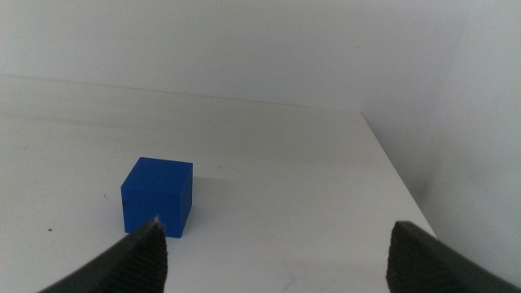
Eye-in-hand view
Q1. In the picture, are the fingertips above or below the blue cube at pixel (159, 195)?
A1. Below

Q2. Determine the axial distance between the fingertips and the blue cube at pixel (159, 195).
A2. About 0.18 m

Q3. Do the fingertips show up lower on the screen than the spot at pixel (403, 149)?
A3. Yes

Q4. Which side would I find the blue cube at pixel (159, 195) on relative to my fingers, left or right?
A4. Left

